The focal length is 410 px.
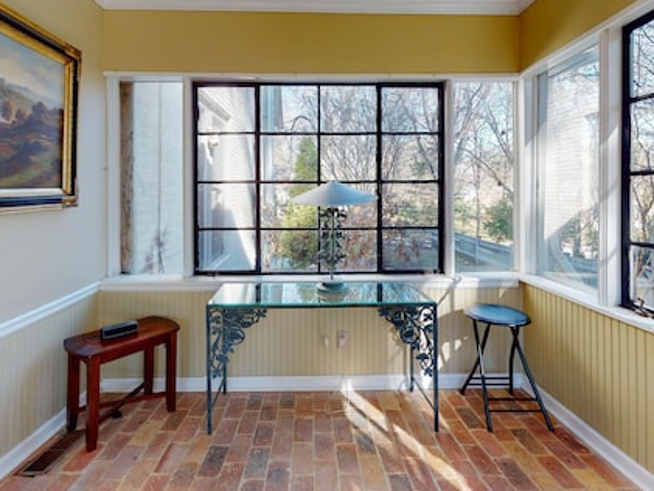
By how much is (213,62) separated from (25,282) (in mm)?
1924

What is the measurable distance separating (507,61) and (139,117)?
9.30 ft

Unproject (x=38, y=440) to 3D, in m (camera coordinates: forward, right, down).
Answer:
(2.35, -1.69, 1.13)

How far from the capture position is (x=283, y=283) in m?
3.06

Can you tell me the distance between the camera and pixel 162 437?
2491mm

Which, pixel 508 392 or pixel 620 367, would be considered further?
pixel 508 392

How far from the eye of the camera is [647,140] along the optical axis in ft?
7.29

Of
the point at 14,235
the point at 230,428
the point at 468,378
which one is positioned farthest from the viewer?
the point at 468,378

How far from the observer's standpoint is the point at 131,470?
2178 mm

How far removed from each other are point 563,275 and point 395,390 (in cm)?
143

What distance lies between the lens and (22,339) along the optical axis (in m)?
2.20

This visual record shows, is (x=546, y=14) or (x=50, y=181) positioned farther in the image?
(x=546, y=14)

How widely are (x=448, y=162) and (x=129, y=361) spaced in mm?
2847

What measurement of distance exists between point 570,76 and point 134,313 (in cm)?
343

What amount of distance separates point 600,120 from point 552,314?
1.26m

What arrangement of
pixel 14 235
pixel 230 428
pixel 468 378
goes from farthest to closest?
pixel 468 378 > pixel 230 428 > pixel 14 235

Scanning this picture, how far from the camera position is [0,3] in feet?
6.23

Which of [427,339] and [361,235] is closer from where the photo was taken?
[427,339]

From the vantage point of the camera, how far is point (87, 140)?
276cm

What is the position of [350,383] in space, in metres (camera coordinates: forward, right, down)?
(3.16, 0.17, 1.04)

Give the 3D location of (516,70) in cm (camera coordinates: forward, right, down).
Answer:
(316, 142, -132)

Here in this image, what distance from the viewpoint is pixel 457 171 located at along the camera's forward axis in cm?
327

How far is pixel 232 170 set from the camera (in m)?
3.18
